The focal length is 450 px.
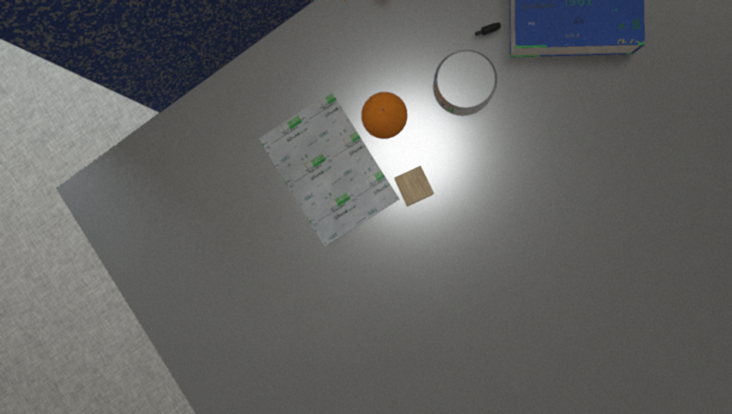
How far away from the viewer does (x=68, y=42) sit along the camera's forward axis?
0.944 meters

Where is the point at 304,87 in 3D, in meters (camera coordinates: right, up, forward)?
(-0.091, 0.177, 0.668)

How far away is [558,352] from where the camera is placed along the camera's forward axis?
2.032ft

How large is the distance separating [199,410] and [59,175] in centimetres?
123.5

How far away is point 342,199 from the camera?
0.643 meters

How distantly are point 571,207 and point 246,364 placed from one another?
0.513 meters

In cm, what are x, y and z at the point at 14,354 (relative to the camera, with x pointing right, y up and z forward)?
(-117.3, -49.4, 150.5)

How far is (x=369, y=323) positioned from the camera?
64.4cm

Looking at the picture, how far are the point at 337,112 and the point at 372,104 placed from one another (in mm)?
70

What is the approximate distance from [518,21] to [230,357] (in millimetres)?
622

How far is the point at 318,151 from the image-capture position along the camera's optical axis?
64.9 cm

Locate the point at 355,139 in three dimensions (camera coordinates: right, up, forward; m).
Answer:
(-0.015, 0.097, 0.645)

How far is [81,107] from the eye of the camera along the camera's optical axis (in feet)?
4.998

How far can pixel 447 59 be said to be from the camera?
0.616m

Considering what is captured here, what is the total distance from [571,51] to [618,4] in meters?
0.078

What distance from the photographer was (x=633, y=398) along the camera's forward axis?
608 mm

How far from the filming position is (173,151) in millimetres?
682

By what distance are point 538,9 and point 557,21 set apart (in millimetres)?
30
